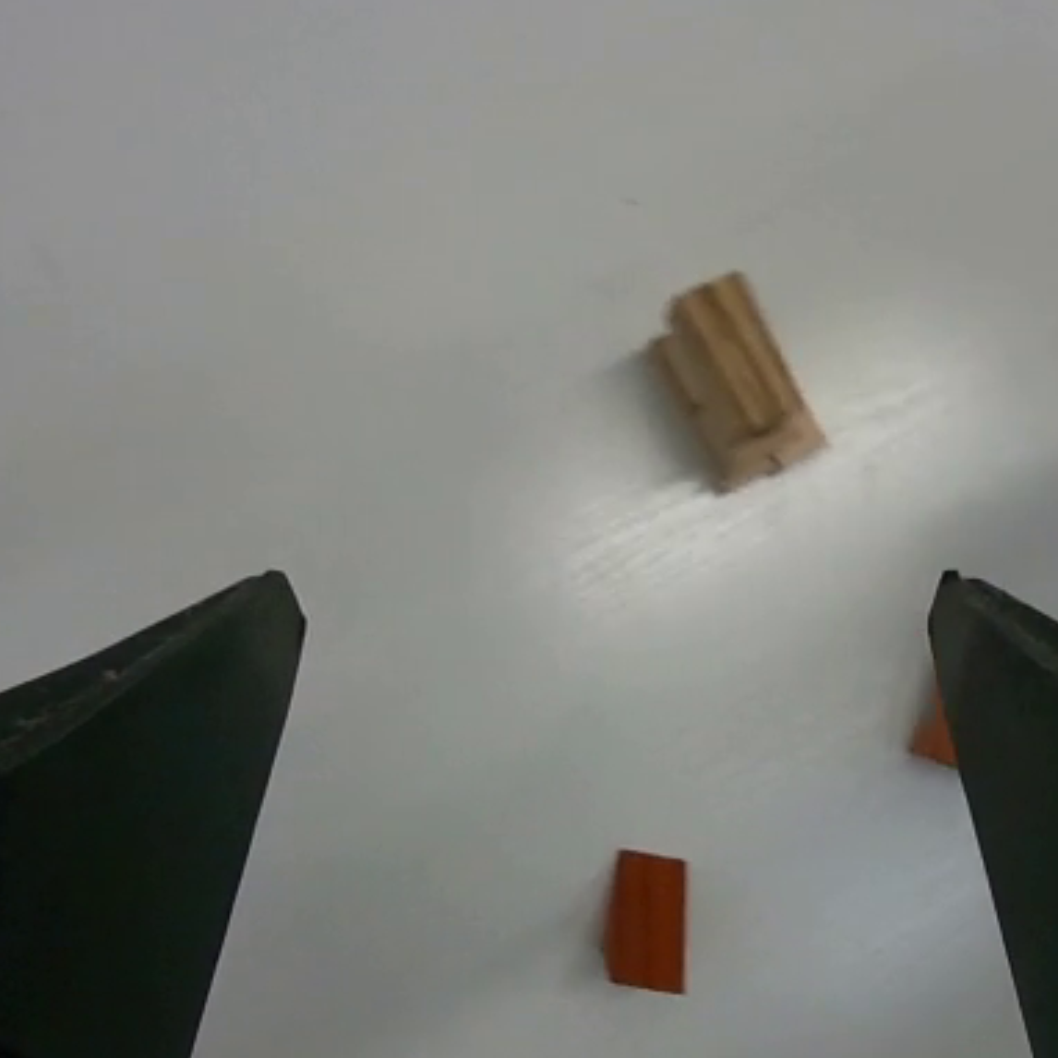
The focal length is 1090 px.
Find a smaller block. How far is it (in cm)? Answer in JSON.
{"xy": [643, 923], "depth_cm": 42.9}
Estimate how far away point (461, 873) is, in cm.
44.3
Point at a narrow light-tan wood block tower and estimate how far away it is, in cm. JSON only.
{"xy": [718, 355], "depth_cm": 41.9}
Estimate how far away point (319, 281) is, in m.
0.475
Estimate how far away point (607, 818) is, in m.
0.455
